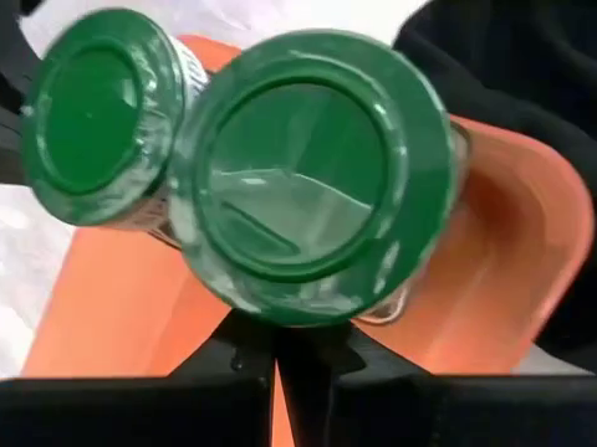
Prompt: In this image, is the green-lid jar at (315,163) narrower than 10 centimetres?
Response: yep

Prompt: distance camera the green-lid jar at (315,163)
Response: ~6.4 centimetres

